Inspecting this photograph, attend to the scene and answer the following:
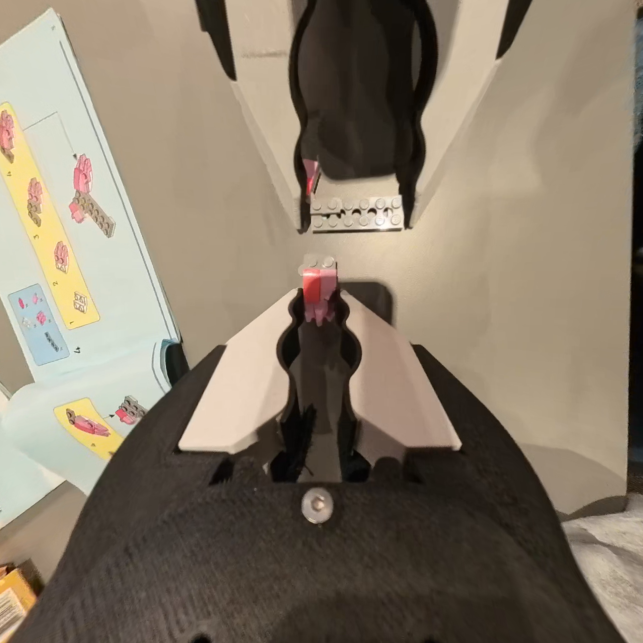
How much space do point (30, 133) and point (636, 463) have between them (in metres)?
0.460

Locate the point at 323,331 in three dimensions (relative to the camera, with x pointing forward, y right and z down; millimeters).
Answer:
(162, 1, 6)

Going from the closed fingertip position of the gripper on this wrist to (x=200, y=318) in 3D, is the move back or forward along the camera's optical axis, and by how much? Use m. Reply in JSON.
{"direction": "forward", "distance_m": 0.021}

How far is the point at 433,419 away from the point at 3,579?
1.255 feet

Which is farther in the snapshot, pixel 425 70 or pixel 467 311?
pixel 467 311

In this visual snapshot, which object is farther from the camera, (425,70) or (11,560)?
(11,560)

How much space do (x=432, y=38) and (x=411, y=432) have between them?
4.76 inches

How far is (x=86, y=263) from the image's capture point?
7.00 inches

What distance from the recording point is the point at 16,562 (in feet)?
0.807

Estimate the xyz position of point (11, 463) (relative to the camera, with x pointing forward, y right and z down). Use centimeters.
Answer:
(21.9, -25.2, 11.5)

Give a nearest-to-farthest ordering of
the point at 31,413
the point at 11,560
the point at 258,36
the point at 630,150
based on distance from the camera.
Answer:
the point at 258,36
the point at 630,150
the point at 31,413
the point at 11,560

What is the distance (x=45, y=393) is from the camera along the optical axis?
174mm

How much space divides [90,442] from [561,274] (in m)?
0.295

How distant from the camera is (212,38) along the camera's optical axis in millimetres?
84

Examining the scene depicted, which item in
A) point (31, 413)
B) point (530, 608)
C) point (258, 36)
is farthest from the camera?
point (31, 413)

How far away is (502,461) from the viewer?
0.061 metres

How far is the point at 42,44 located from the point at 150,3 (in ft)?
0.235

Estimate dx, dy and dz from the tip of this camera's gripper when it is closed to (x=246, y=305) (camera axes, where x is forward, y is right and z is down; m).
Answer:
(0.014, -0.047, 0.006)

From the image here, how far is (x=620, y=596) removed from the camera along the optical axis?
11.8cm

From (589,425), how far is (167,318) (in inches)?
9.97

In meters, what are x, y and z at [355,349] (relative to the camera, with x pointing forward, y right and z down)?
(0.099, 0.012, 0.010)

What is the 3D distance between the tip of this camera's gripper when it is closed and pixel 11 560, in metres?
0.379

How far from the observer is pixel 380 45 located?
13.1cm

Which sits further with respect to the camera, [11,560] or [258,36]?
[11,560]

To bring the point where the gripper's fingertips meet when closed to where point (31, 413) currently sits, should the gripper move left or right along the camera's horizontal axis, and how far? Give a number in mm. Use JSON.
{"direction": "left", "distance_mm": 186}

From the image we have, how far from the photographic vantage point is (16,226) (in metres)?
0.181

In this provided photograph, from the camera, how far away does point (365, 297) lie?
0.506 ft
